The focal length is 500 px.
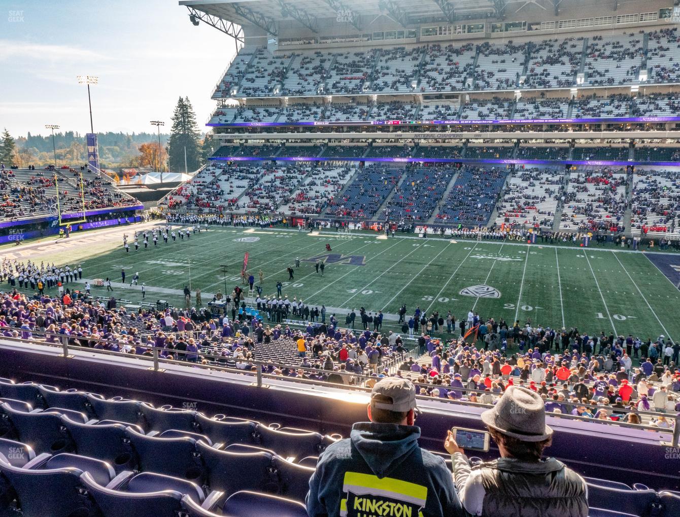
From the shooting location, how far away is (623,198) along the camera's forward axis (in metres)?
43.0

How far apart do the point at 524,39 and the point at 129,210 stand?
164 ft

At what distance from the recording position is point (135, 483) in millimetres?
3822

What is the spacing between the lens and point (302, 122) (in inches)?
2484

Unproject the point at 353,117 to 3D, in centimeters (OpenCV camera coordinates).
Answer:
(173, -1749, 6191)

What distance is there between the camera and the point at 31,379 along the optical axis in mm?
7113

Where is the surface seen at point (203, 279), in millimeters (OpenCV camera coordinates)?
(-7777, 1173, 28547)

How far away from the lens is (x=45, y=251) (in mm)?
35812

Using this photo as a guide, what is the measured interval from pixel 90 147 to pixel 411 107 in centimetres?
4033

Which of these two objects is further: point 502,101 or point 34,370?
point 502,101

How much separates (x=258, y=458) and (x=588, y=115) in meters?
56.9

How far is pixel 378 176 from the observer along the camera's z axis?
53906mm

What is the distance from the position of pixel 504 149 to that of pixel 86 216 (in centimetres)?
4279

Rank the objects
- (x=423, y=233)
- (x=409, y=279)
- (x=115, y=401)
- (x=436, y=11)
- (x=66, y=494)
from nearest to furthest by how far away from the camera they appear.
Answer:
(x=66, y=494)
(x=115, y=401)
(x=409, y=279)
(x=423, y=233)
(x=436, y=11)

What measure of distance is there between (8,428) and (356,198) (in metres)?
45.8

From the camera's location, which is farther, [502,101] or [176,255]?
[502,101]

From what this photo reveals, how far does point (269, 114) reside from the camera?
66.3m

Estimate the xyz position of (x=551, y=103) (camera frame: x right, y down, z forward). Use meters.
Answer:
(23.15, -16.94, 54.66)

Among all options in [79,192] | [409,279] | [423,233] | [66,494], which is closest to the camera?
[66,494]

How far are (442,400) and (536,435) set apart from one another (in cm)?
288

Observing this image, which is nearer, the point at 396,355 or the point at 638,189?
the point at 396,355

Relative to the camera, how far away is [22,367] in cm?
712

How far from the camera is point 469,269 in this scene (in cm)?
3047
